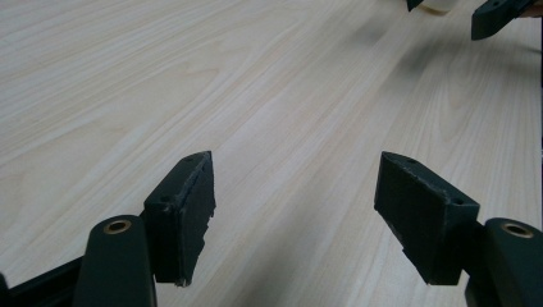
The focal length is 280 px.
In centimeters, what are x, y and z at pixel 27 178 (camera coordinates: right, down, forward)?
(-12.3, 1.3, 13.9)

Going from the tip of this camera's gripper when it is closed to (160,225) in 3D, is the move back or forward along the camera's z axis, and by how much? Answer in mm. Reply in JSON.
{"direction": "back", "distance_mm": 46}

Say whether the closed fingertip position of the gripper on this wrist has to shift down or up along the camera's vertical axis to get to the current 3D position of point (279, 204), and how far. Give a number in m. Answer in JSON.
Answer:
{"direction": "down", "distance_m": 0.021}

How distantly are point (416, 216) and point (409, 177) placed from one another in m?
0.011

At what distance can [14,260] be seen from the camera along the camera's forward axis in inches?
4.63

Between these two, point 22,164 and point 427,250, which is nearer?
point 427,250

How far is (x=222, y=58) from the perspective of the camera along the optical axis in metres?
0.218

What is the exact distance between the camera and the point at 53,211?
0.131 meters

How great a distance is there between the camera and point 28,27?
0.204 meters

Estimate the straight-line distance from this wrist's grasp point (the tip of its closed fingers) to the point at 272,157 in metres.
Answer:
0.058

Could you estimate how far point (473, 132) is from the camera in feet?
0.698

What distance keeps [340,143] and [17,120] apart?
193 millimetres

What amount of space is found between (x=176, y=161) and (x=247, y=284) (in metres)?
0.077

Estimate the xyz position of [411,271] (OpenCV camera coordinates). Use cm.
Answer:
(7.2, 6.1, 14.0)

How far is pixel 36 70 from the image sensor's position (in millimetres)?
181

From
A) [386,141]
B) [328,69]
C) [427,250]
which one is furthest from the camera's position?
[328,69]

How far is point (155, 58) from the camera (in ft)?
0.676

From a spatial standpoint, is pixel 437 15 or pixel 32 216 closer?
pixel 32 216

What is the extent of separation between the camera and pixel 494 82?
0.260m

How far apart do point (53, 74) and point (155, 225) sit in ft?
0.579

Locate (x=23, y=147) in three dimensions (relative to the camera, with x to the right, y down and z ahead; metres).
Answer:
(-0.133, -0.003, 0.148)

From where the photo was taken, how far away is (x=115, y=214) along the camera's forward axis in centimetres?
13.5

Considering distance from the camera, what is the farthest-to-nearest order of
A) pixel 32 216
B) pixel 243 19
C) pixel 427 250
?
pixel 243 19 > pixel 32 216 > pixel 427 250

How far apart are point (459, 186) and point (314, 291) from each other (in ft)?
0.398

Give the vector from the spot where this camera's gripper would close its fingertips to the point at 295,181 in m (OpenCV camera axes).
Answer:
(0.004, 0.010, 0.050)

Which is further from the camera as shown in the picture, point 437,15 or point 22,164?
point 437,15

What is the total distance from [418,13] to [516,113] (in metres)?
0.162
